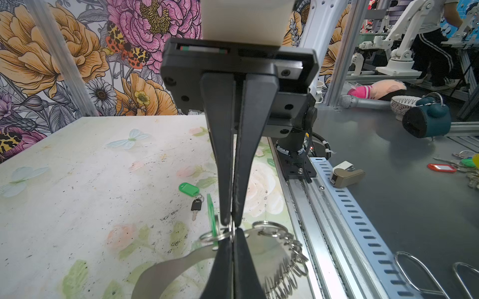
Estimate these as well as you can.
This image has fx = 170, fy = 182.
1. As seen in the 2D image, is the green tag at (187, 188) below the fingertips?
no
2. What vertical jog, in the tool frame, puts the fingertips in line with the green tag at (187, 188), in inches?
5.8 inches down
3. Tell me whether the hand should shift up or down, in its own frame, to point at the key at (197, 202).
down
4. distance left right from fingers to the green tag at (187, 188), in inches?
3.9 inches left
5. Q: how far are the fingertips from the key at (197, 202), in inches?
approximately 9.5 inches
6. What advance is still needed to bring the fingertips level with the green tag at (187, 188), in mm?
approximately 213 millimetres
